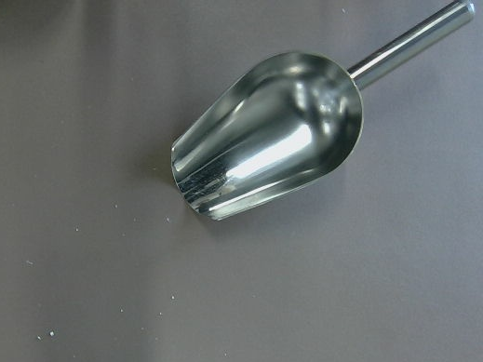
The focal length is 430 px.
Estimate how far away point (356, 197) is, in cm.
34.3
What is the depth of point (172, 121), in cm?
35.3
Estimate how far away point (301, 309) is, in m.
0.340
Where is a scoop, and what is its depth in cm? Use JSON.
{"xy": [269, 129], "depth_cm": 32.0}
